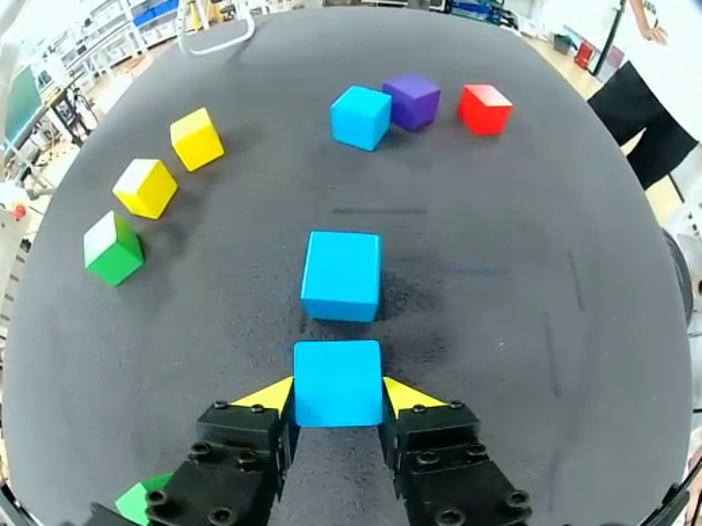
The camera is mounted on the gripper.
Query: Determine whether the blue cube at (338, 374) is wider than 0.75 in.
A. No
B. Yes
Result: B
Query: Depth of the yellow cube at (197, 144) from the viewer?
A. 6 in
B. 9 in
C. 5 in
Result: A
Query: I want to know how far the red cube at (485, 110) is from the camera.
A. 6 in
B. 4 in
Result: A
